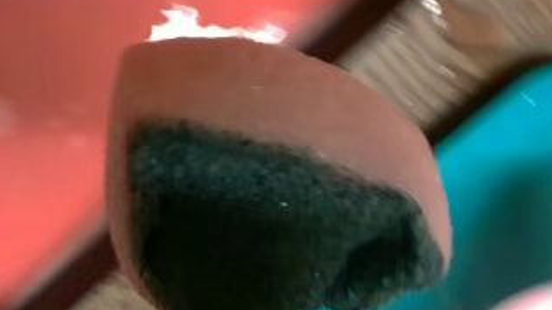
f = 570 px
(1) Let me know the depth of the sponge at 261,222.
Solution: 7.6 centimetres
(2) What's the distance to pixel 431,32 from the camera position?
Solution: 28.2 centimetres
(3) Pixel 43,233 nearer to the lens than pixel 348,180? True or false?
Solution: false
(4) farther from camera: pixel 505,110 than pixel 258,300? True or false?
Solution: true
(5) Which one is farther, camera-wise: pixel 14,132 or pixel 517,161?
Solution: pixel 517,161
